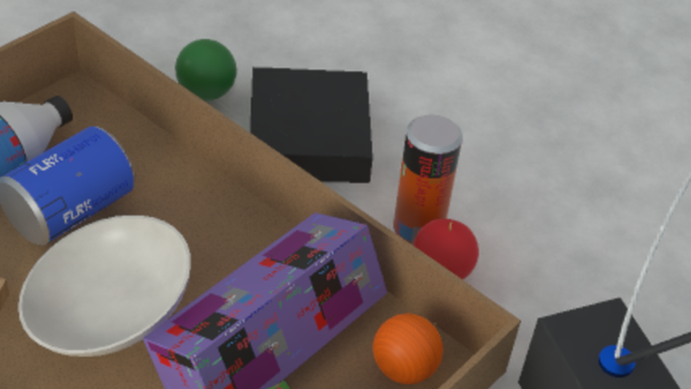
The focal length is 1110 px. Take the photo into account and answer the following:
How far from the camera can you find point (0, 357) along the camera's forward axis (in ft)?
3.218

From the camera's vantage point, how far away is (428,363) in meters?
0.952

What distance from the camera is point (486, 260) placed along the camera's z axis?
110.6cm

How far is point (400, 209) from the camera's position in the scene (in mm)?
1091

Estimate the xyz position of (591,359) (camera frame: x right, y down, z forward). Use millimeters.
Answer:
(203, 136, 903)

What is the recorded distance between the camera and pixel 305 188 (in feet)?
3.522

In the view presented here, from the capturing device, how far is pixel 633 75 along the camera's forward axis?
1339 millimetres

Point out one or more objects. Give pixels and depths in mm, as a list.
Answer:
- box (316, 120): 1180 mm
- can (426, 174): 1040 mm

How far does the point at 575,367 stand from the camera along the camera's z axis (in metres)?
0.896

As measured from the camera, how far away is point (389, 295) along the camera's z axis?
106.0 centimetres
